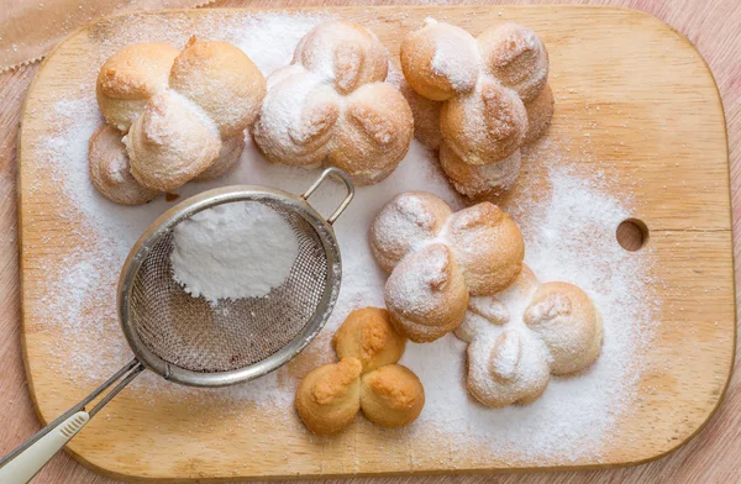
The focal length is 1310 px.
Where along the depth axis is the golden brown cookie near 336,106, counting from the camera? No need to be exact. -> 26 inches
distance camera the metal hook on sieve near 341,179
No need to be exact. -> 27 inches
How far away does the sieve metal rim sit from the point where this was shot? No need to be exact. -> 25 inches
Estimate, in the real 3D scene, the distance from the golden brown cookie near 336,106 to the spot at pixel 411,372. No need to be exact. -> 6 inches
